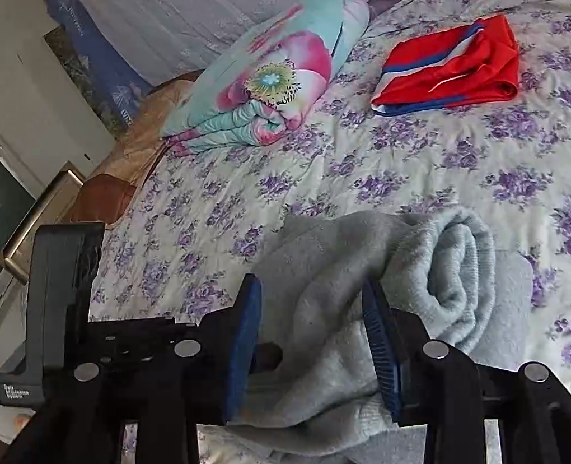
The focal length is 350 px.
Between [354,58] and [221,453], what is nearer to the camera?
[221,453]

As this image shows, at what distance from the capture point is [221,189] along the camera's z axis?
1.868 feet

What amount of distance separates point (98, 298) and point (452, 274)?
2.006 ft

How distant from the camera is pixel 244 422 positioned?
0.195 m

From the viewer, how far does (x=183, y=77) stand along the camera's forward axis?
0.993 metres

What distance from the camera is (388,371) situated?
0.080 metres

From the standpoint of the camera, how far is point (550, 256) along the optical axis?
0.211 metres

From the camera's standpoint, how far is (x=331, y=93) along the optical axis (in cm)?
58.3

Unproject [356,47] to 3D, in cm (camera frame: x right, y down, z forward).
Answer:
(14.7, -39.0, 64.7)

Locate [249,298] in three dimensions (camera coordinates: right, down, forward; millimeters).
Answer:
(-11, 21, 106)

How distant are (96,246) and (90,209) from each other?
77.8 cm

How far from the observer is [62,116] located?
145.4 cm

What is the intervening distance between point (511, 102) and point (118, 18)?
1189 mm

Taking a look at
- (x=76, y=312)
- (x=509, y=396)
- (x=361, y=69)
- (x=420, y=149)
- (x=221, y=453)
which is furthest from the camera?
(x=361, y=69)

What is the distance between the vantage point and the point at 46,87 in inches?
53.24

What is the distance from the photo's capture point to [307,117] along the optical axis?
553 millimetres

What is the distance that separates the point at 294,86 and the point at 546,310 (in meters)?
0.476

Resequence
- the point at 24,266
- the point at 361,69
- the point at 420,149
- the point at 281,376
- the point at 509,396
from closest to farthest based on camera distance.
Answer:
the point at 509,396 < the point at 281,376 < the point at 420,149 < the point at 361,69 < the point at 24,266

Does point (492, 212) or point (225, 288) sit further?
point (225, 288)

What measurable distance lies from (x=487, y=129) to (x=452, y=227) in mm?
246

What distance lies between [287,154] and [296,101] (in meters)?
0.093

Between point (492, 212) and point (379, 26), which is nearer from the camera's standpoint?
point (492, 212)

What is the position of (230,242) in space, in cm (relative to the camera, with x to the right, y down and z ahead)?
(-7.2, 1.5, 45.3)
